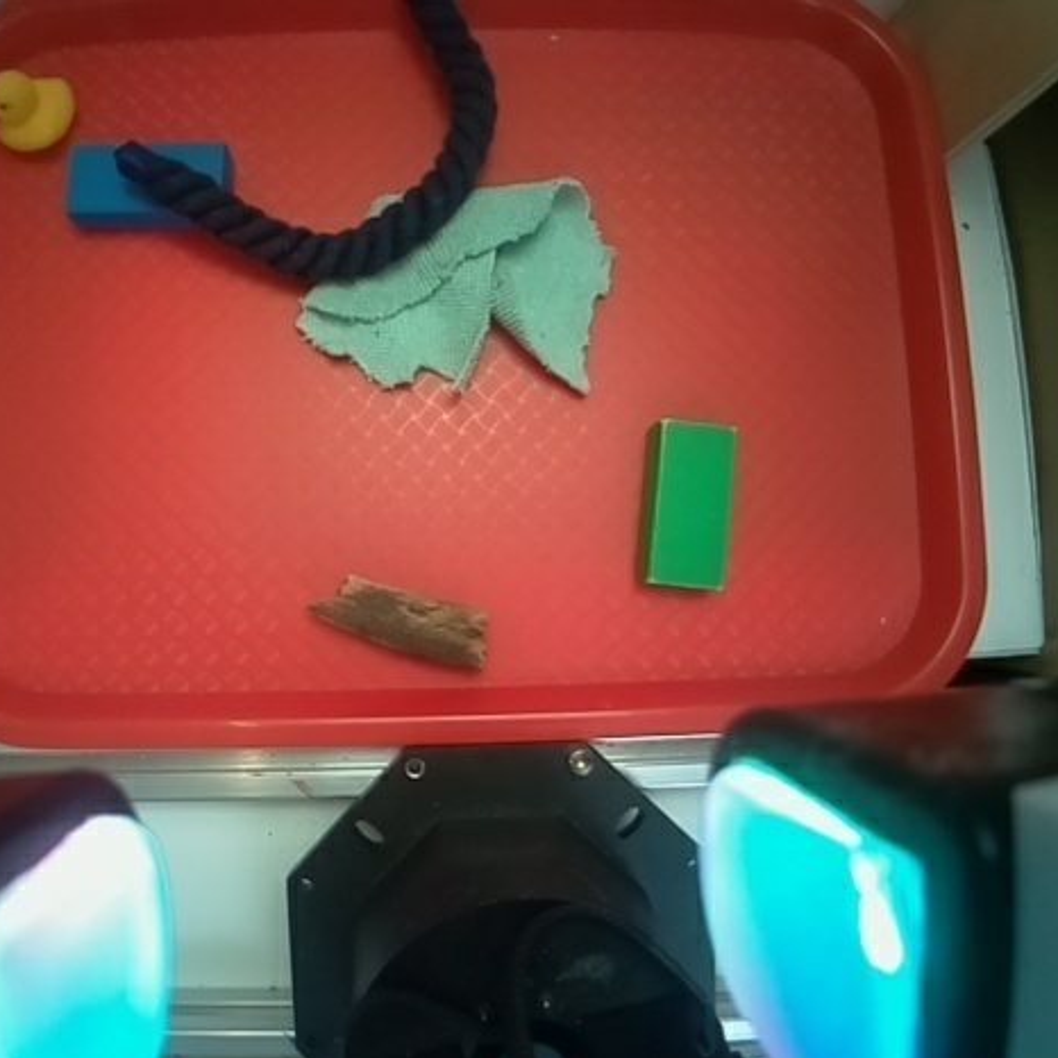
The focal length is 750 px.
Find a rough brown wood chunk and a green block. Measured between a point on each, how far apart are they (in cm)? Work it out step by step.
Rough brown wood chunk: at (407, 620), depth ≈ 27.1 cm
Green block: at (689, 502), depth ≈ 27.9 cm
Offset across the image ≈ 11.3 cm
Depth offset = 27.9 - 27.1 = 0.8 cm
Distance = √(offset across the image² + depth offset²) = √(11.3² + 0.8²) = 11.3 cm
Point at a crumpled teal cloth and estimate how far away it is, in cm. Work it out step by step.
Location: (468, 282)
Edge pixels: (353, 281), (610, 286)
Apparent size = √((610 - 353)² + (286 - 281)²) = 257 px
Physical size ≈ 9.9 cm
Distance from the camera = focal length · physical size / apparent size = 750 · 9.9 / 257 = 28.9 cm
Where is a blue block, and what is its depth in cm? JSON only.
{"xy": [98, 196], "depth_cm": 27.7}
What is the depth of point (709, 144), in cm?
29.5
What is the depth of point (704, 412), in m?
0.29
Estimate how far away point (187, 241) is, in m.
0.29
